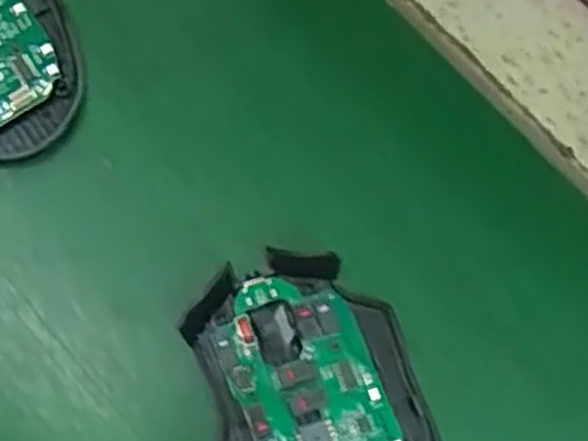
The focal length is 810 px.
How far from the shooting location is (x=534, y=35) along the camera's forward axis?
12.33 inches

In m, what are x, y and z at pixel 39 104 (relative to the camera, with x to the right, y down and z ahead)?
(-0.090, -0.041, 0.279)

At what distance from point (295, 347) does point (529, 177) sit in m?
0.118

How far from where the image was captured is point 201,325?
0.861ft

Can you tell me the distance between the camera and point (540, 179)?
0.320 meters

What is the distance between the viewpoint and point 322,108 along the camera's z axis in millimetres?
333

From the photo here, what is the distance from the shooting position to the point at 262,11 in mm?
344

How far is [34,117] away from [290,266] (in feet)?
0.343

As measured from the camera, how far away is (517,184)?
0.321 meters

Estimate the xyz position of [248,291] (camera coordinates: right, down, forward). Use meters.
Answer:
(-0.016, 0.024, 0.266)

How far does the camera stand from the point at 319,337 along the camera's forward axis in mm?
262

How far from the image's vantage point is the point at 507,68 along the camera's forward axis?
30.7 centimetres

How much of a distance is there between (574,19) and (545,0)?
0.041 feet

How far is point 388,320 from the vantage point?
27.4 cm

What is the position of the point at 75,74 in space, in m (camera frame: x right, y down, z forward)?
(-0.079, -0.052, 0.286)
